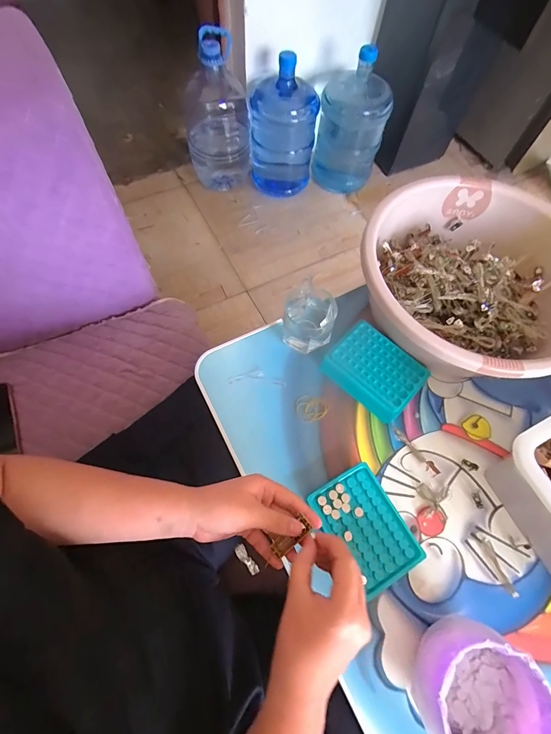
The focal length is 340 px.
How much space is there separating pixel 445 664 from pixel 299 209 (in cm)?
144.2

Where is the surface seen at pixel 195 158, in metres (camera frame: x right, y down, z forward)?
(-0.324, -0.842, 1.363)

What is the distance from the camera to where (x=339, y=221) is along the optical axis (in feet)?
4.576

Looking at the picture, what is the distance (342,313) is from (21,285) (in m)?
0.523

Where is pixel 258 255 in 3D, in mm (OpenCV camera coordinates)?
(-67, -442, 1333)

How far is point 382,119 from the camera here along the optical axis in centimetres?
120.6

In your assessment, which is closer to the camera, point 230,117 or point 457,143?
point 230,117

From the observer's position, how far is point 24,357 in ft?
1.954

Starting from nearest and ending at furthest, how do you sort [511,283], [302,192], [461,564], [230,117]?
[461,564] < [511,283] < [230,117] < [302,192]

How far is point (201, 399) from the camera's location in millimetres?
507

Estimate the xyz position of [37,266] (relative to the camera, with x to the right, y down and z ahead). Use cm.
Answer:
(-37.6, -15.8, 53.3)

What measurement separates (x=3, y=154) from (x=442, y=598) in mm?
764

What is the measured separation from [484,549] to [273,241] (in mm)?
1192

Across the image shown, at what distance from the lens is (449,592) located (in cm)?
41.4

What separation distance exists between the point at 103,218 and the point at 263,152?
0.989 meters

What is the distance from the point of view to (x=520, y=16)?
136.3 cm

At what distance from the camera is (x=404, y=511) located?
17.68 inches

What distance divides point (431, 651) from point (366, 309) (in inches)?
17.97

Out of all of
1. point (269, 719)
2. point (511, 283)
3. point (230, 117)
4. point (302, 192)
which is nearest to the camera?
point (269, 719)

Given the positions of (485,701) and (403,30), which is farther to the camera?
(403,30)

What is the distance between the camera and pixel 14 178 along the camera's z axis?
0.440m

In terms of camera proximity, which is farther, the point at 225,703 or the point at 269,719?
the point at 225,703

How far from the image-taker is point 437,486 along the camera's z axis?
1.508ft
